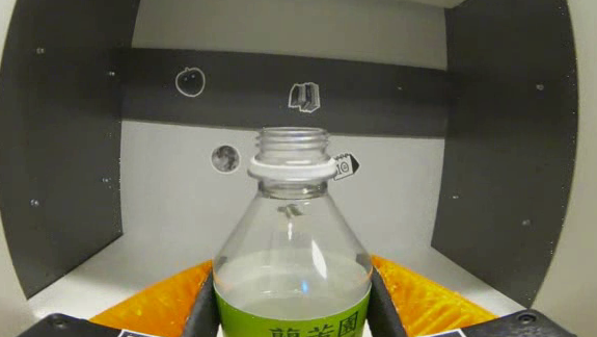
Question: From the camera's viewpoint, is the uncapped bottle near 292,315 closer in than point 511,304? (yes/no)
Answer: yes

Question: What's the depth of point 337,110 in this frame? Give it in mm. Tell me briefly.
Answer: The distance between the lens and point 337,110 is 452 mm.

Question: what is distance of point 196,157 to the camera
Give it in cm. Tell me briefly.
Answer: The z-distance from the camera to point 196,157 is 44.5 cm.

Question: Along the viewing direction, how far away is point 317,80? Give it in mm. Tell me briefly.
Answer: The z-distance from the camera to point 317,80 is 441 mm.

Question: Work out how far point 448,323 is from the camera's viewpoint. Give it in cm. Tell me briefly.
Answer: Along the camera's viewing axis, point 448,323 is 9.1 cm out.

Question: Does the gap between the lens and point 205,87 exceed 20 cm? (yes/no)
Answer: yes

